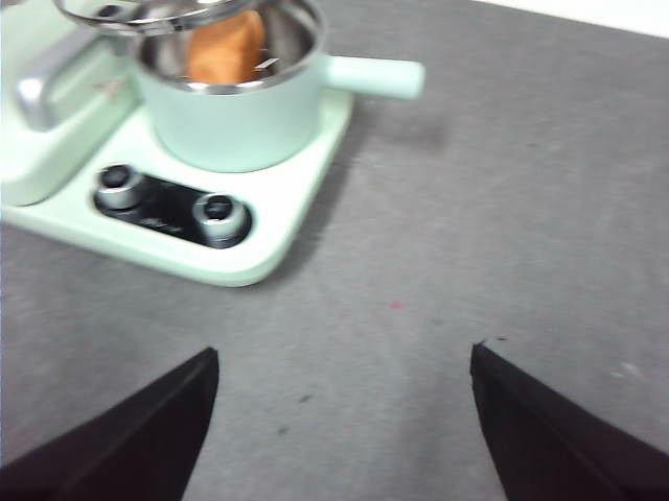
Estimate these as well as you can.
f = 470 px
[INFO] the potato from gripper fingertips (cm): 32.1
